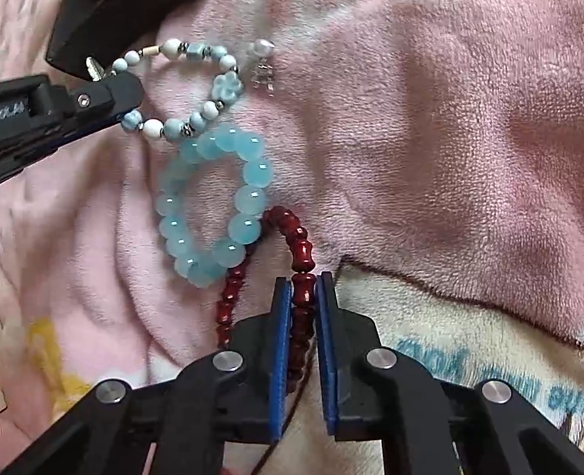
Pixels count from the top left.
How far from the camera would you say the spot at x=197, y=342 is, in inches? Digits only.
6
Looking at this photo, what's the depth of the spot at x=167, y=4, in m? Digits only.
0.17
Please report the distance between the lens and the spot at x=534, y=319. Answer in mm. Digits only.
97
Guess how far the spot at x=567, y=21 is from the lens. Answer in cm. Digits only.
8
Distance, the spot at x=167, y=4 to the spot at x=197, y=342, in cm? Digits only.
18
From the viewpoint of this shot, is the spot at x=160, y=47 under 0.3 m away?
Yes.
